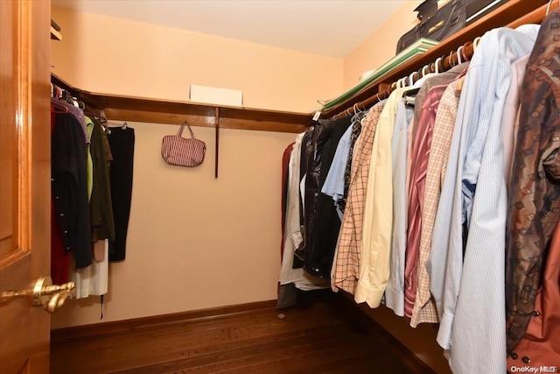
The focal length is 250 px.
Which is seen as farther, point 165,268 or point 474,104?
point 165,268

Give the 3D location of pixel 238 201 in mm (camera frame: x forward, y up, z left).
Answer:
(2059, -116, 346)

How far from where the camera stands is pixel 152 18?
177 cm

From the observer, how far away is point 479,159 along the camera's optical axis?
62cm

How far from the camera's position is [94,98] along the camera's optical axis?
5.24 ft

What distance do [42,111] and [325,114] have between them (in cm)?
164

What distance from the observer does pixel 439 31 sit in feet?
3.75

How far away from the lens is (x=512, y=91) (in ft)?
1.94

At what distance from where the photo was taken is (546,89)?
49 cm

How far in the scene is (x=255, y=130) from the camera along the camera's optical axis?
6.77 ft

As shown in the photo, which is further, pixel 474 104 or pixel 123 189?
pixel 123 189

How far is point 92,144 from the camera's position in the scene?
143 cm

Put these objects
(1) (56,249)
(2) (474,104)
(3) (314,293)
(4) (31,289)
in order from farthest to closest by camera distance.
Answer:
(3) (314,293) > (1) (56,249) > (2) (474,104) > (4) (31,289)

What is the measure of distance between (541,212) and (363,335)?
165 cm

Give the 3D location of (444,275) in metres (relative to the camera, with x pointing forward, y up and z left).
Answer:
(0.66, -0.24, -0.44)

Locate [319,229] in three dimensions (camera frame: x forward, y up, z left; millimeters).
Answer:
(1209, -205, -194)

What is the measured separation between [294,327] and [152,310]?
1.09 meters

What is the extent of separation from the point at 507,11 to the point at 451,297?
0.90 m

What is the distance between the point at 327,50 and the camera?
2.16 meters

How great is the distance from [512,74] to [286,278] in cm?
156

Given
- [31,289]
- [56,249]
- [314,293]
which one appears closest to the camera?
[31,289]

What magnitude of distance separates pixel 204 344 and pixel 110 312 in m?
0.75

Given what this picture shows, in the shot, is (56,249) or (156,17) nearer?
(56,249)
